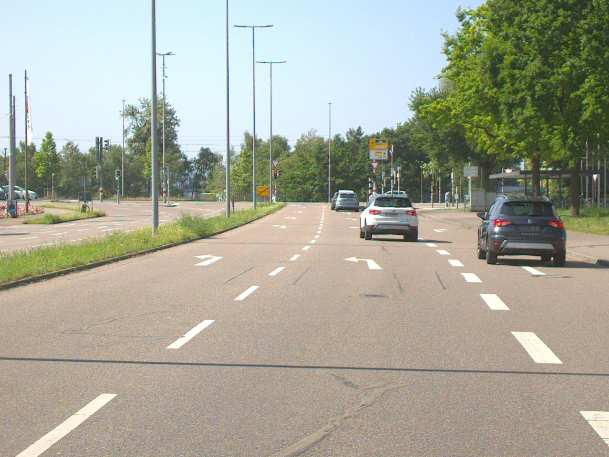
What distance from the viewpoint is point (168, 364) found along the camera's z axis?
12774 mm

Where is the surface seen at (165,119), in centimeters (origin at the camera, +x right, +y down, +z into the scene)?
(-402, -313, 4256)

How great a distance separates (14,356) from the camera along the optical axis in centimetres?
1304

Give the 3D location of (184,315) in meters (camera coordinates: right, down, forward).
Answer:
(-1.43, 1.03, 17.50)

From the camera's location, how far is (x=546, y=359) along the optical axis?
45.7ft

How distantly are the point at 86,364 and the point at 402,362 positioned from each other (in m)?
2.93

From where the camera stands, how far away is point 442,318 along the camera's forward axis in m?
18.4

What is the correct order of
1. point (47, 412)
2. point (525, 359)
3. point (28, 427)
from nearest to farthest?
point (28, 427) → point (47, 412) → point (525, 359)

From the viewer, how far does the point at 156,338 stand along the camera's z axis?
14818 millimetres

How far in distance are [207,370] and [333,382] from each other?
1.26 meters

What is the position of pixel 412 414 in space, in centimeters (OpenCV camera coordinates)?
(75, 128, 1026)

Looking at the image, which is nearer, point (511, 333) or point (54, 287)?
point (511, 333)

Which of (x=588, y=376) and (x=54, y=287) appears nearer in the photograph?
(x=588, y=376)

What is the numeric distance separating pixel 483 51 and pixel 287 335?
198 ft

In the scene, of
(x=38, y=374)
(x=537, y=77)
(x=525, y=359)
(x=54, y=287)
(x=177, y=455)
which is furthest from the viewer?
(x=537, y=77)

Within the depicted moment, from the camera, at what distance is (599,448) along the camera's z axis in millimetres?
9010

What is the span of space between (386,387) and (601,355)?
3.52m

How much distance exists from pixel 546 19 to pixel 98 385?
43409 mm

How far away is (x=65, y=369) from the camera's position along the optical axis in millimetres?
12185

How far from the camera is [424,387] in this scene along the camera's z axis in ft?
38.4

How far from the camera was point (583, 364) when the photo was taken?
13440 mm

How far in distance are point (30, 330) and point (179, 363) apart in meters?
3.14

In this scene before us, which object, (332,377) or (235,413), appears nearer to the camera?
(235,413)
